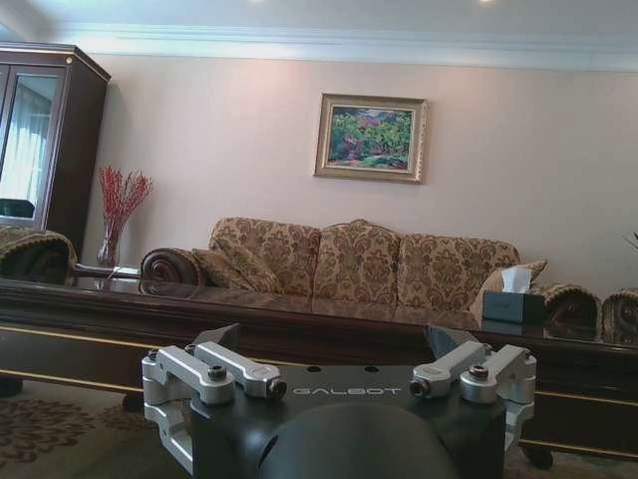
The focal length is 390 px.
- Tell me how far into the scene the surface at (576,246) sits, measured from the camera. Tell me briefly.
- From the lens, the surface at (576,246) is about 269.6cm away.
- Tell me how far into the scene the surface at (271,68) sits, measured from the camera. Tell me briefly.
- From the lens, the surface at (271,68) is about 308.6cm away.
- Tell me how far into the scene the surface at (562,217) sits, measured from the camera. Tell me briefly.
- From the lens, the surface at (562,217) is about 273.1cm away.
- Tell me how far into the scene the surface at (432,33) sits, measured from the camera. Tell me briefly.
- From the lens, the surface at (432,33) is about 294.0cm away.
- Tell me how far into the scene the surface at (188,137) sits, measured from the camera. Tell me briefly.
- From the lens, the surface at (188,137) is about 308.9cm away.
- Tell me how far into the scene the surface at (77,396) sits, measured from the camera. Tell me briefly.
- From the lens, the surface at (77,396) is about 158.0cm away.
